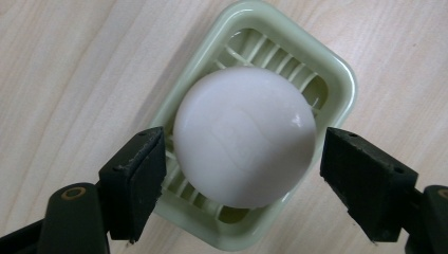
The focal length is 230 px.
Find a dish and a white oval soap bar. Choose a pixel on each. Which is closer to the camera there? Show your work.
Dish: pixel (327, 74), depth ≈ 12.5 cm
White oval soap bar: pixel (243, 137), depth ≈ 9.8 cm
Compare the depths: 9.8 < 12.5
Answer: white oval soap bar
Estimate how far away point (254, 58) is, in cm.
13.3
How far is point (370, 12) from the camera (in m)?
0.144
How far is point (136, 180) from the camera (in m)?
0.069
